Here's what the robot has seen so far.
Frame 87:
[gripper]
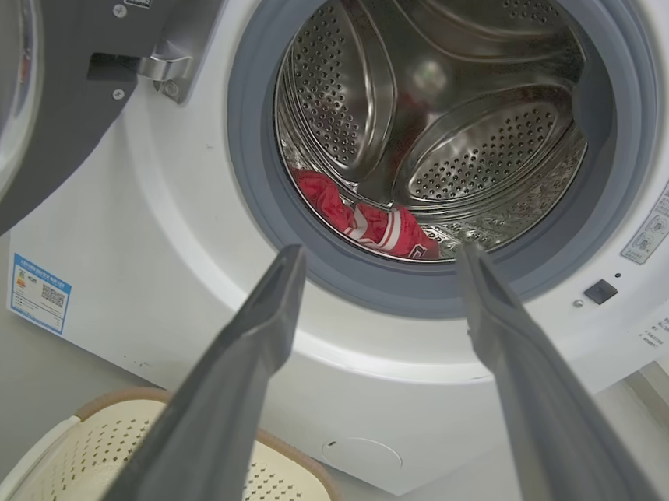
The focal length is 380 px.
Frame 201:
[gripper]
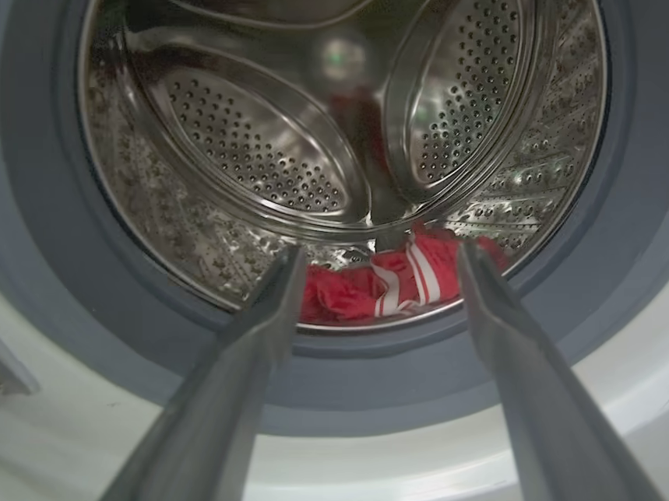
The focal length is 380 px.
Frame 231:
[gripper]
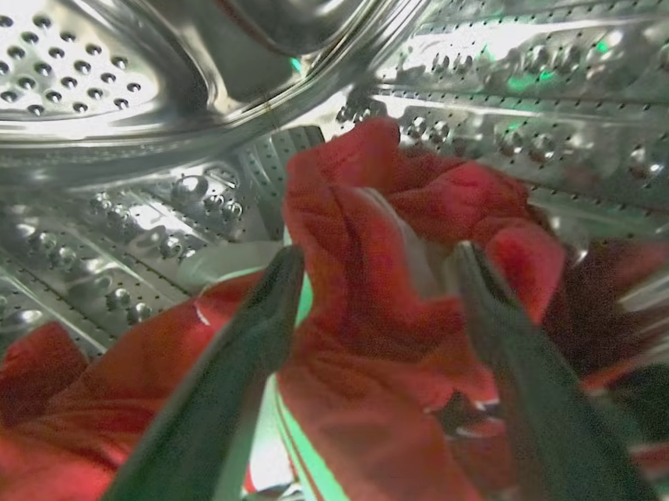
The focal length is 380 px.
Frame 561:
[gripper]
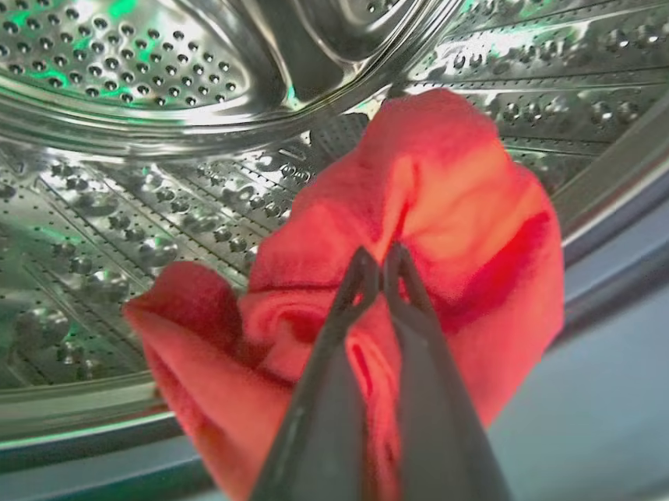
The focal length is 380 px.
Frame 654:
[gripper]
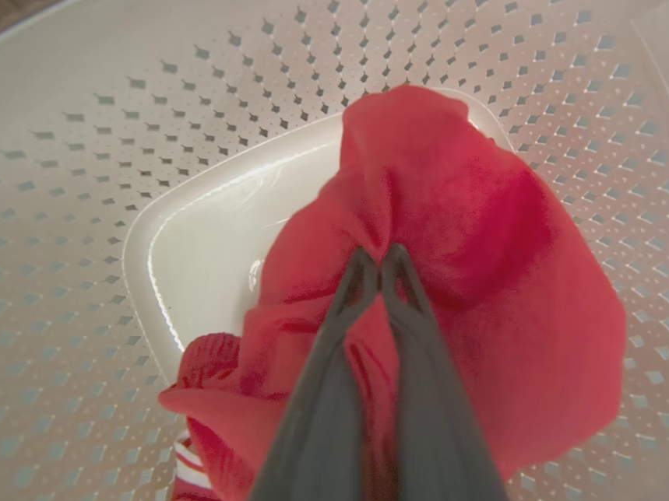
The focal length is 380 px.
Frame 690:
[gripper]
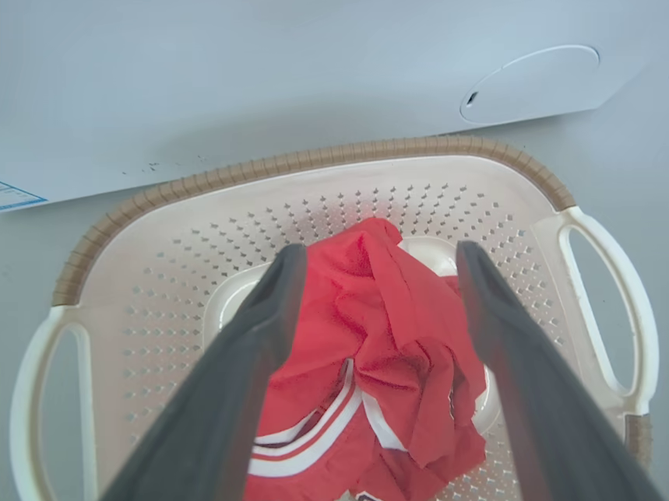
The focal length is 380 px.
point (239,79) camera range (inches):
10
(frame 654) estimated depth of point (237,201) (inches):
10
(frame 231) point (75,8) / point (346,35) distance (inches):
7
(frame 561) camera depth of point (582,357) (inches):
6
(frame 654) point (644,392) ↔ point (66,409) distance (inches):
10
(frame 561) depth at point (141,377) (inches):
7
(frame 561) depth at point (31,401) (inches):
6
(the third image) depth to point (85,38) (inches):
11
